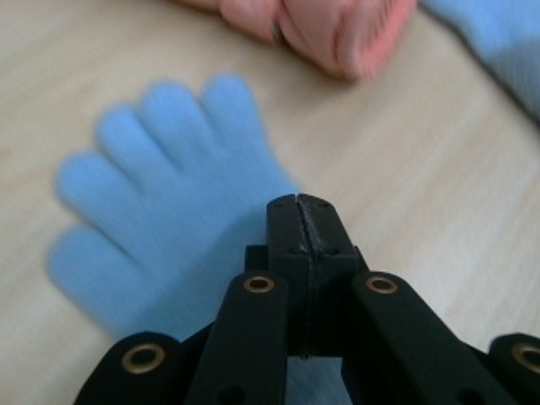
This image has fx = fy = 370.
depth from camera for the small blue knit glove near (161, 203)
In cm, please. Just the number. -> 12.8
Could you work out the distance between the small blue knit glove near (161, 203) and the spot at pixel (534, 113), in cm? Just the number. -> 15.3
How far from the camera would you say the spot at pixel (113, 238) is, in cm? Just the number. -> 12.3
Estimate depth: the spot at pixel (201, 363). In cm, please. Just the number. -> 5.2
